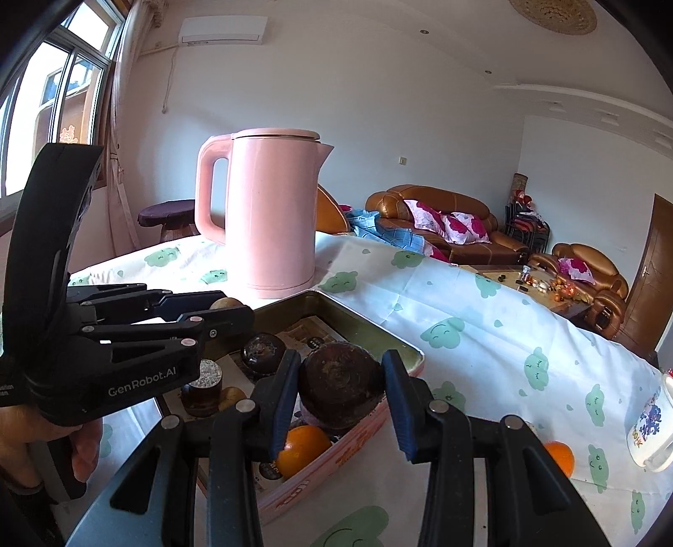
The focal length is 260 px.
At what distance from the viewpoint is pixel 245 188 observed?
29.5cm

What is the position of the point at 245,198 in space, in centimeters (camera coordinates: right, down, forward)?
(-12.0, -11.7, 30.0)

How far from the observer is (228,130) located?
5.950 ft

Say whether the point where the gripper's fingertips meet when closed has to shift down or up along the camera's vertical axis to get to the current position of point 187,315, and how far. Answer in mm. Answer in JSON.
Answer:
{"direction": "up", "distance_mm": 22}

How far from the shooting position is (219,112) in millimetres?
1695

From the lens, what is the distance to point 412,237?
5.023 feet

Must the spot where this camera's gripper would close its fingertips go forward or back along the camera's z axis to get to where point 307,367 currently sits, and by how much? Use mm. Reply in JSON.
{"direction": "back", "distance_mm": 19}

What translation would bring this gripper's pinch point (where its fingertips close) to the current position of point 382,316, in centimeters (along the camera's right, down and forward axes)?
(5.7, -0.1, 21.7)

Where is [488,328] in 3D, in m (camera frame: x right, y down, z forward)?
(0.205, 0.053, 0.309)

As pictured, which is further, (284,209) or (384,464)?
(284,209)

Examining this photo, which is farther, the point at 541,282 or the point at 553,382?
the point at 541,282

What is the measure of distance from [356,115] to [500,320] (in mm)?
2611

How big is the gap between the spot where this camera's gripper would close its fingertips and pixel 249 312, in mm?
73

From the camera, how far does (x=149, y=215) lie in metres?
1.42

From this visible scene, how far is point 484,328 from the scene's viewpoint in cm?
31.0

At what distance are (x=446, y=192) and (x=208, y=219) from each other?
9.937 ft

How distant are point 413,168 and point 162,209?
2606 mm

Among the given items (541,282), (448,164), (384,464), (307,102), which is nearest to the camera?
(384,464)

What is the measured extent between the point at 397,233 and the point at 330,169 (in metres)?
1.24

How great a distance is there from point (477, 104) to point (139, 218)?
4.13m

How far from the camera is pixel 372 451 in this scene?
0.559 feet

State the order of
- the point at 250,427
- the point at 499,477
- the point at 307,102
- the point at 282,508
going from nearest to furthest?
the point at 499,477
the point at 250,427
the point at 282,508
the point at 307,102

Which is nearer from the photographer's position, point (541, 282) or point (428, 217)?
point (541, 282)

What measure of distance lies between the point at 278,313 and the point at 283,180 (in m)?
0.16

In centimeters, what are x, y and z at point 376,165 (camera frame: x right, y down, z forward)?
(39.5, -133.0, 251.9)

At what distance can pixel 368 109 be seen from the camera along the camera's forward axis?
7.178 feet

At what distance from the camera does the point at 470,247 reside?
2.35 m
